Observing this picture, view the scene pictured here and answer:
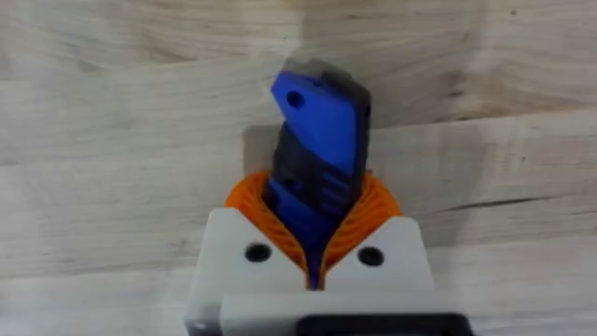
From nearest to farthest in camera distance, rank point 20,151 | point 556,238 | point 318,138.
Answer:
point 318,138, point 20,151, point 556,238

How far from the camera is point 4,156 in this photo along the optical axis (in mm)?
200

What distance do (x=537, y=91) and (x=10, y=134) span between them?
0.966 feet

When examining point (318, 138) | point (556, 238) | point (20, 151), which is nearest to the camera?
point (318, 138)

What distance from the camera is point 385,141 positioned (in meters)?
0.198

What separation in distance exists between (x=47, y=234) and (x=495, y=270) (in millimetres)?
316

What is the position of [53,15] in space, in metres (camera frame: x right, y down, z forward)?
(-0.119, -0.071, 0.163)

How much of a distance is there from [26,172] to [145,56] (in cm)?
11.0

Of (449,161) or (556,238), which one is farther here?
(556,238)

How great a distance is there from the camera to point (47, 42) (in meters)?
0.169

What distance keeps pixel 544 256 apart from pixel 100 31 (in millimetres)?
312

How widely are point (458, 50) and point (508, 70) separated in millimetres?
31

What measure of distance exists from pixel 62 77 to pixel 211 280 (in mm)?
141

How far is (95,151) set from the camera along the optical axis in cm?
19.9

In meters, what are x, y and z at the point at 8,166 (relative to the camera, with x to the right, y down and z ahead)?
(-0.175, 0.002, 0.203)

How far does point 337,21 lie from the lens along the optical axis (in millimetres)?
167

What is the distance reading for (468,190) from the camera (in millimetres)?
216

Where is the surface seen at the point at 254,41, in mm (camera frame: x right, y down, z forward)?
(-24, -61, 171)

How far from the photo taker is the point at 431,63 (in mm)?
177

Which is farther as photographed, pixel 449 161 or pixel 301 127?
pixel 449 161

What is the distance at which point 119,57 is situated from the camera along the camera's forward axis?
17.3 cm

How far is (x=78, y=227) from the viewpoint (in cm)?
22.6
